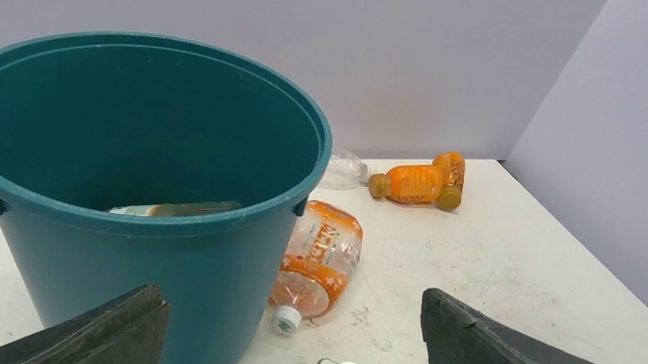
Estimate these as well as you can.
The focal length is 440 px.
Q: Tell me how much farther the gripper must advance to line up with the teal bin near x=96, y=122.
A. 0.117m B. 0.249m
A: B
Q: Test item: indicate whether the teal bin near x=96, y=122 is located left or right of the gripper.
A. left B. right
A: A
